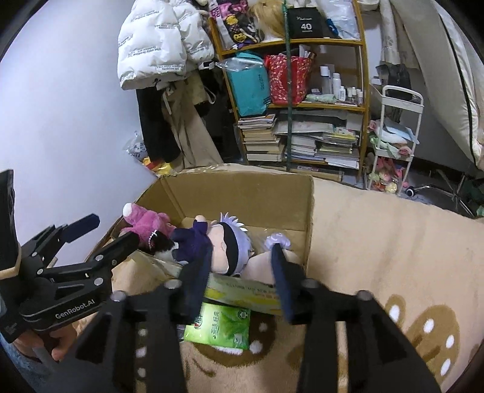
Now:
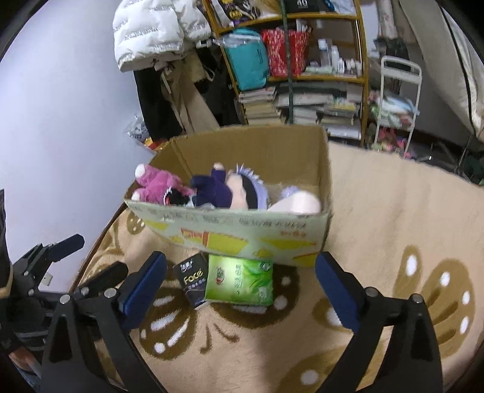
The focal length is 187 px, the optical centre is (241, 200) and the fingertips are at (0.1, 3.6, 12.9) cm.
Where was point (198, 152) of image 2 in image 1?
[188, 191]
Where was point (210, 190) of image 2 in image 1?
[190, 244]
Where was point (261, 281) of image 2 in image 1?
[237, 327]
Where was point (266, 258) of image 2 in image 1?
[244, 306]
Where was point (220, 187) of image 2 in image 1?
[200, 241]
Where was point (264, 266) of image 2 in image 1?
[241, 314]
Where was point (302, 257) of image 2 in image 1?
[278, 310]
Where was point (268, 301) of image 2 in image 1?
[243, 346]
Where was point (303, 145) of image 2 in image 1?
[292, 194]
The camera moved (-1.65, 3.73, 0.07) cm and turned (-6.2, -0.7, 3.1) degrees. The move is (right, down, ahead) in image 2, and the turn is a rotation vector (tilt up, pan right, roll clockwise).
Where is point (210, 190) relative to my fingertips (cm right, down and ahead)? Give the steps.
In image 1: (190, 244)
Lens distortion: small
Corrected for the turn = (190, 244) rotated by (6.2, 0.7, -3.1) degrees = (195, 226)
Parallax in y = 226 − 190 = 36 px
Pixels from centre = 226 − 200 = 26 px
Depth = (focal length × move down − pixels from centre × move ahead) ÷ parallax = (187 × 3.73 − 26 × 0.07) ÷ 36 = (697.51 − 1.82) ÷ 36 = 695.69 ÷ 36 = 19.3 cm
Right of the camera = (x − centre x) × depth ÷ focal length = (210 − 241) × 19.3 ÷ 187 = -3.2 cm
Down from the camera = (y − centre y) × depth ÷ focal length = (190 − 200) × 19.3 ÷ 187 = -1.0 cm
From the fingertips = (right, down, depth) − fingertips = (-3.2, -1.0, 19.3) − (0.1, 3.6, 12.9) = (-3.3, -4.6, 6.4) cm
Would closing now pinch that exact spot? no
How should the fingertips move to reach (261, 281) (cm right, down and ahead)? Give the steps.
In image 1: (237, 327)
Lens distortion: too large to triangulate
Estimated depth ≈ 19.3 cm
Right of the camera ≈ 2.2 cm
Down from the camera ≈ 8.9 cm
From the fingertips = (right, down, depth) − fingertips = (2.2, 8.9, 19.3) − (0.1, 3.6, 12.9) = (2.1, 5.3, 6.4) cm
Would closing now pinch that exact spot? no
